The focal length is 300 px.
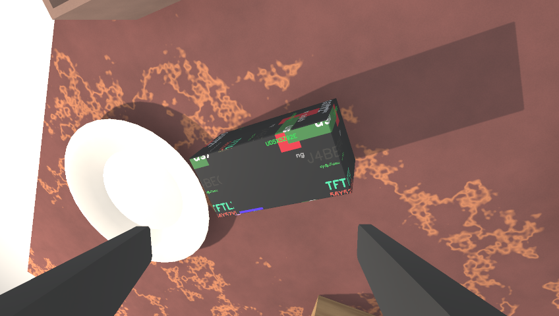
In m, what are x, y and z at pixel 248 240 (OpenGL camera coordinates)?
(-0.039, -0.104, -0.374)

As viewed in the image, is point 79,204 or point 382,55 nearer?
point 382,55

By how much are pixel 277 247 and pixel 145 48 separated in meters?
0.27

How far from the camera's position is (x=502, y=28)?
21.9cm

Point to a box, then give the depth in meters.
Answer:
(278, 161), 0.240 meters

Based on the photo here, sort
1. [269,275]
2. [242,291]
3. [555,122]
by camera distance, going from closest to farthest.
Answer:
[555,122]
[269,275]
[242,291]

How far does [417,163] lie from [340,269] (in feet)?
0.52

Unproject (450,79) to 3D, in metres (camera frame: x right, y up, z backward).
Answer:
(0.139, 0.064, -0.242)

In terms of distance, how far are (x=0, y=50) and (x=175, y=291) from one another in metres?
1.53

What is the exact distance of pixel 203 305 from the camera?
1.487ft

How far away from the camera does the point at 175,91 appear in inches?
12.36

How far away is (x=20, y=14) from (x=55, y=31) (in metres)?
1.28

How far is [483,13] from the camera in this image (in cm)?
21.9

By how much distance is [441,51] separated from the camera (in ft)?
0.77

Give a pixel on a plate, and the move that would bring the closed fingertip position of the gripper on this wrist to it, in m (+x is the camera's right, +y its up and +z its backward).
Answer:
(136, 187), offset (-0.172, -0.001, -0.250)

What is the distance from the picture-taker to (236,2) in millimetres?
261

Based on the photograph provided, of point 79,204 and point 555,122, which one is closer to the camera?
point 555,122

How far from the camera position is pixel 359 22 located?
9.54 inches

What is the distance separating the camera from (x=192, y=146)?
33.8 centimetres
